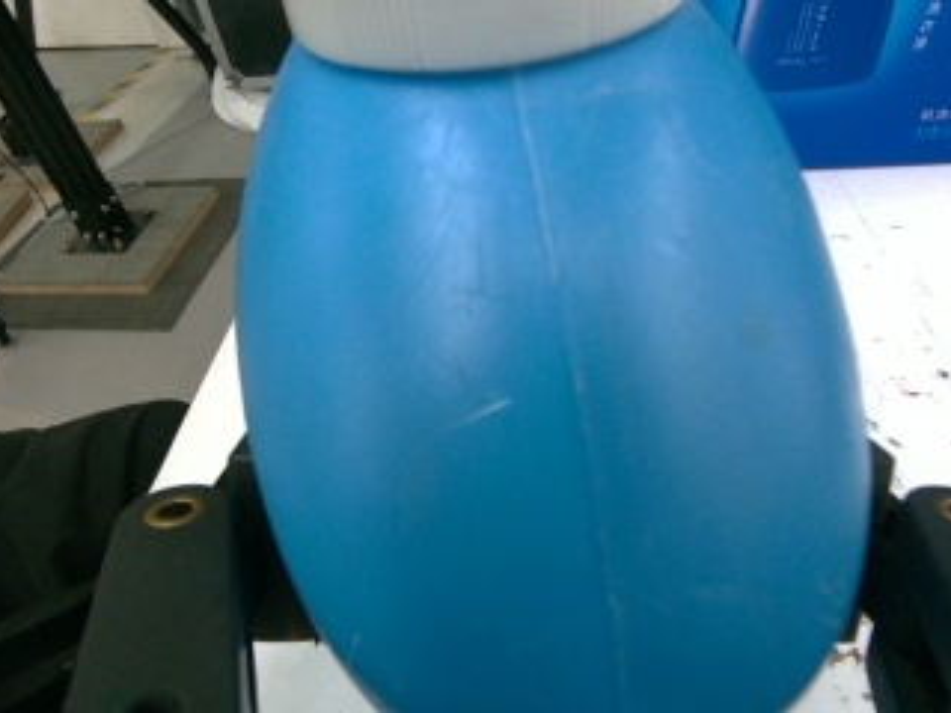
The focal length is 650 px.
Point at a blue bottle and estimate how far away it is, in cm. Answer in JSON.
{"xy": [551, 384], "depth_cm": 5.4}
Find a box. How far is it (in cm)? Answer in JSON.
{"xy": [907, 81], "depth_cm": 30.0}
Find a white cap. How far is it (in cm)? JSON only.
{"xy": [414, 37], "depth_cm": 5.3}
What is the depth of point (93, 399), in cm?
121.2
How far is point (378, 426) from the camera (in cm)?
5.7
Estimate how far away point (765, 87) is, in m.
0.308
